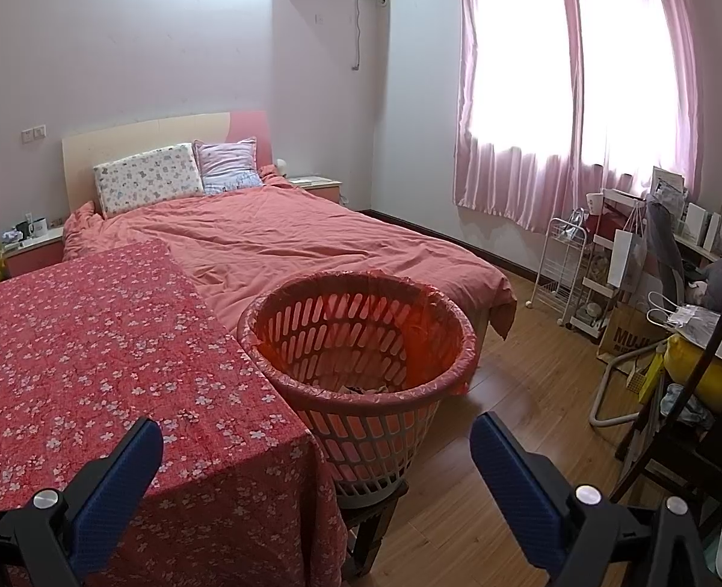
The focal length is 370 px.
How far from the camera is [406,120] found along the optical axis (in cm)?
286.1

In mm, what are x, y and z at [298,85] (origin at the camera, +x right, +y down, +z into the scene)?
(-438, -1619, 2527)

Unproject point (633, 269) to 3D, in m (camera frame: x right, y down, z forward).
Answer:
(1.319, -0.134, 1.429)

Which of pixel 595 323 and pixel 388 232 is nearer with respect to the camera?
pixel 388 232

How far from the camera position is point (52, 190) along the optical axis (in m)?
1.653

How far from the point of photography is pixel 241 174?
225.7 centimetres

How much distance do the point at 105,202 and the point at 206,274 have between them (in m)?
1.241

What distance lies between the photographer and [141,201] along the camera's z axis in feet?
5.999

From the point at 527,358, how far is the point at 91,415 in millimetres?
1684

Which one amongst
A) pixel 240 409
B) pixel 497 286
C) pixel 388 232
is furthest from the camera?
pixel 388 232

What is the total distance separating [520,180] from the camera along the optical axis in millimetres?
2204

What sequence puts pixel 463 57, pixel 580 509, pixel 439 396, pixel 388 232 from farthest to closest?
pixel 463 57 → pixel 388 232 → pixel 439 396 → pixel 580 509

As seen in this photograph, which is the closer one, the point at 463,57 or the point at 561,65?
the point at 561,65

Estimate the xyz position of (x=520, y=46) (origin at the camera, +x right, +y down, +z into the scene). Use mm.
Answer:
(1085, -1609, 1873)

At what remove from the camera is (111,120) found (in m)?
1.765

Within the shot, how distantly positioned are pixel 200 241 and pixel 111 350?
1162 millimetres

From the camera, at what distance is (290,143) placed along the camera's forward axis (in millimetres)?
2682

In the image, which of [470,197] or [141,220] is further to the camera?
[470,197]

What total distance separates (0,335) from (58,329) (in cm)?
10.6

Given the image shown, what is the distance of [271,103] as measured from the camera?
245.2 centimetres

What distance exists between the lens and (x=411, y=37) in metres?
2.525

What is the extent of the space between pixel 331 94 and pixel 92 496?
124.83 inches

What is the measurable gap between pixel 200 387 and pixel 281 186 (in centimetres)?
215.9
